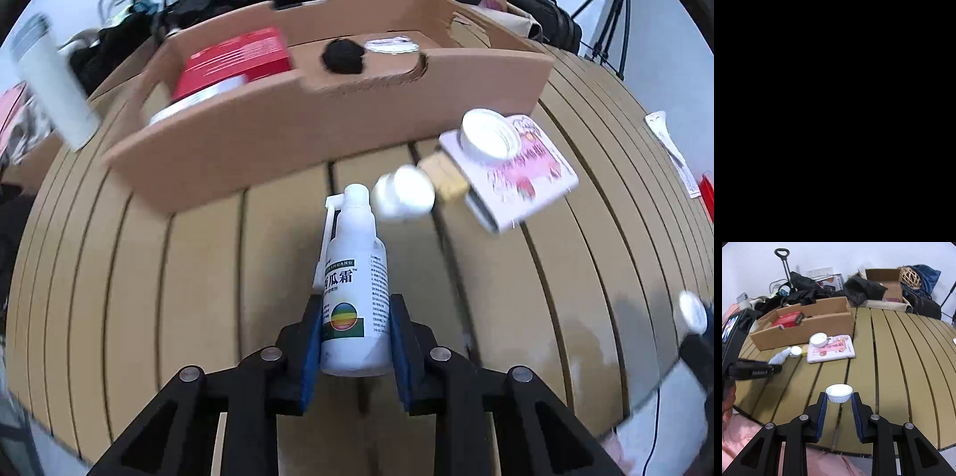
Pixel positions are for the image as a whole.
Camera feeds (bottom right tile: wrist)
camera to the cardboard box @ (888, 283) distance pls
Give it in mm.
Looks like 530 millimetres.
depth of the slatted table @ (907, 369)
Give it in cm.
It's 21.5 centimetres away.
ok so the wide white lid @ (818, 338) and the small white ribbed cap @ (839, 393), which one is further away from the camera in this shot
The farther one is the wide white lid.
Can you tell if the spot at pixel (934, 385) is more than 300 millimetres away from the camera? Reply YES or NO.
NO
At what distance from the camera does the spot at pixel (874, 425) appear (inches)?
About 2.7 inches.
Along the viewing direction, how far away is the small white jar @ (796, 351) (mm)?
The depth is 276 millimetres.
